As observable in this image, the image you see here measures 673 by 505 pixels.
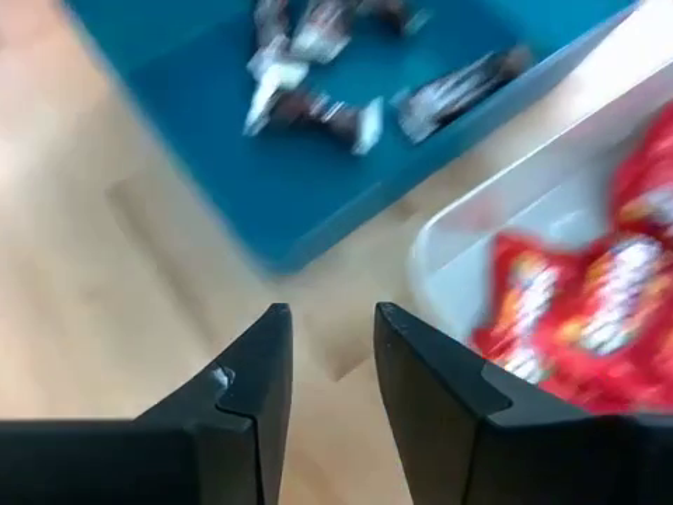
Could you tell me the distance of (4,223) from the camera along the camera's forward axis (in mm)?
230

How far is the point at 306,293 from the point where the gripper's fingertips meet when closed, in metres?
0.123

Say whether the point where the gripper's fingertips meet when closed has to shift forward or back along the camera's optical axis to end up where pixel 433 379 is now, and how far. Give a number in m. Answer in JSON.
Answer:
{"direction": "back", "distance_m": 0.035}

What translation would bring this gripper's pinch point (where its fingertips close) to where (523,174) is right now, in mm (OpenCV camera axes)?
(73, -49, 81)

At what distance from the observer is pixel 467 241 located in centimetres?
23.1

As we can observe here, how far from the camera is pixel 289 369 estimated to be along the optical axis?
85 millimetres

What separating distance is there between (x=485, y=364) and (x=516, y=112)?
231 mm

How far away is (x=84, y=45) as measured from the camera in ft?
0.910

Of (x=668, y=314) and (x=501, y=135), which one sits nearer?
(x=668, y=314)

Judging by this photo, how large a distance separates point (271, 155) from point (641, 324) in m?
0.196

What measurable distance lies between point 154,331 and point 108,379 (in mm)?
30

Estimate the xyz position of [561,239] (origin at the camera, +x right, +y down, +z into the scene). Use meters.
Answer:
(0.117, -0.007, 0.248)

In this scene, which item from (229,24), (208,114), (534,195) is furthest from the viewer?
(229,24)

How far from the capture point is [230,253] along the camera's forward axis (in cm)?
23.6

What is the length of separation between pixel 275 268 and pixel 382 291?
0.058 metres

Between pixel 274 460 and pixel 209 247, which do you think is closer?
pixel 274 460

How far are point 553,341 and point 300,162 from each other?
0.155 meters

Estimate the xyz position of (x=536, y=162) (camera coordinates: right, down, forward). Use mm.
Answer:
(78, -36, 186)

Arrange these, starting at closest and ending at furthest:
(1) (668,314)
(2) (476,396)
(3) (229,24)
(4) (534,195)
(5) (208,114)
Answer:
(2) (476,396), (1) (668,314), (4) (534,195), (5) (208,114), (3) (229,24)

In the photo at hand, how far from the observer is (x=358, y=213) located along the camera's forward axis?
8.15 inches

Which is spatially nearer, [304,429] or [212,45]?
[304,429]

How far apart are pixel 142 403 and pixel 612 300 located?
21.7 centimetres

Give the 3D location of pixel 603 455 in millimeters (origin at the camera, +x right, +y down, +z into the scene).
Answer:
(24, 18, 42)

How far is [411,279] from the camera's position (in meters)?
0.223

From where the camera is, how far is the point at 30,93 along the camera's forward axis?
0.858ft

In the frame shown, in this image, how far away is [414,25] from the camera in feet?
0.945

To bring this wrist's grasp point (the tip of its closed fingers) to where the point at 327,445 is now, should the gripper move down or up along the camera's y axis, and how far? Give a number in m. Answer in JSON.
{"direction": "down", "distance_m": 0.069}
